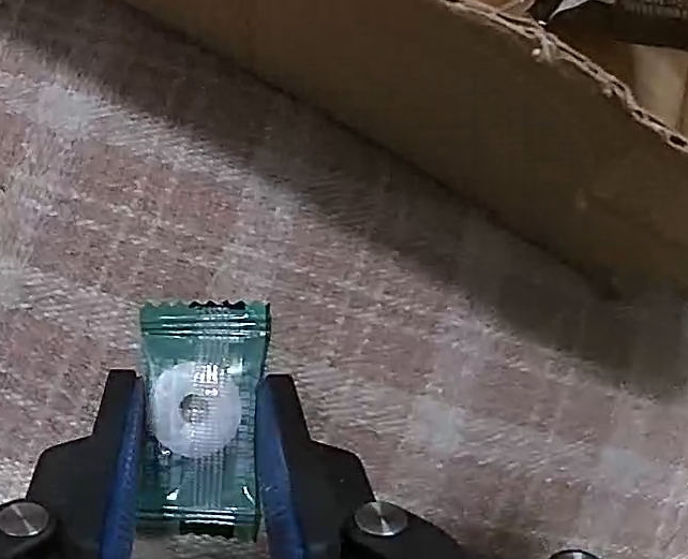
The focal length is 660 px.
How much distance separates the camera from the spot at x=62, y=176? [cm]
Approximately 12.6 cm
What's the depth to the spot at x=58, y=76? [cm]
Approximately 12.9 cm
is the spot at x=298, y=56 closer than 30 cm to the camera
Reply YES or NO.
YES
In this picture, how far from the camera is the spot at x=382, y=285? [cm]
Approximately 13.6 cm
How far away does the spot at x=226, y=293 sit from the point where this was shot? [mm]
Approximately 130 mm
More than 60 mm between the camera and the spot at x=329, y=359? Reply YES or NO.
YES
